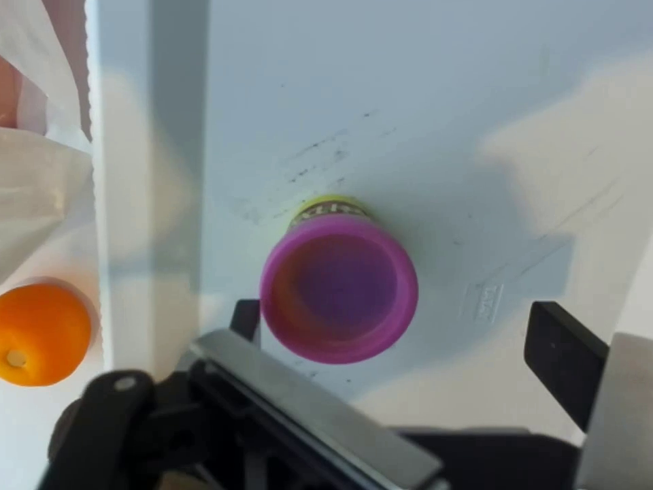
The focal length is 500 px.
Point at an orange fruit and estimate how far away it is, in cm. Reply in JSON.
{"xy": [35, 333], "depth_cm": 35.2}
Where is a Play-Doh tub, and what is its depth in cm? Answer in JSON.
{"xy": [338, 290], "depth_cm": 16.6}
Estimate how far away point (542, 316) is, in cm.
15.3
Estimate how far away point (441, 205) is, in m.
0.205
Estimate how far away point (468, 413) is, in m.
0.244
